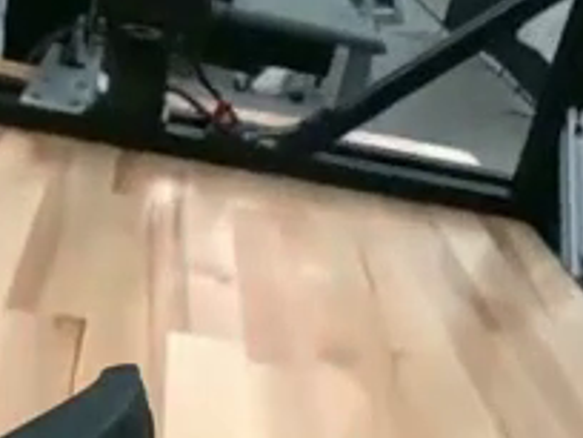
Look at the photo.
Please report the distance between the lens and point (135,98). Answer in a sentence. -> The image puts point (135,98) at a depth of 747 millimetres.
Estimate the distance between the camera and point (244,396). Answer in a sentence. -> Point (244,396) appears at a camera distance of 473 millimetres.
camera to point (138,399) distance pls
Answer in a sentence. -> Point (138,399) is at a depth of 100 millimetres.
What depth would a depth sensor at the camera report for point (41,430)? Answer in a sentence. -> The distance from the camera to point (41,430) comes out to 88 millimetres.
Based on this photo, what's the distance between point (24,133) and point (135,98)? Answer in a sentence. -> The Euclidean distance from point (24,133) to point (135,98) measures 90 millimetres.
